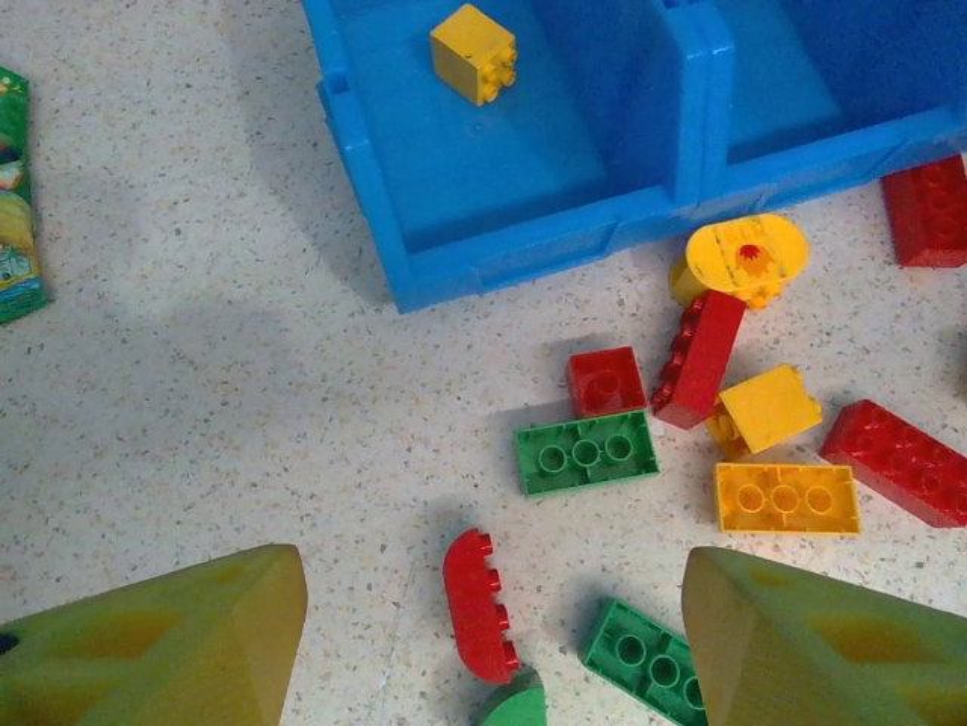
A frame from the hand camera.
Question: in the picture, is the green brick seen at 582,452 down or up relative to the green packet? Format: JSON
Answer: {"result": "down"}

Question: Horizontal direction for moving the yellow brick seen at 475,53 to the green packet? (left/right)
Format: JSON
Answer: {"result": "left"}

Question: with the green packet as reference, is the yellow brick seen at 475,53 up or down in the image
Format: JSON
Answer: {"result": "up"}

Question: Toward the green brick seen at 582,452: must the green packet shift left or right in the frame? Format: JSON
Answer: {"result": "right"}

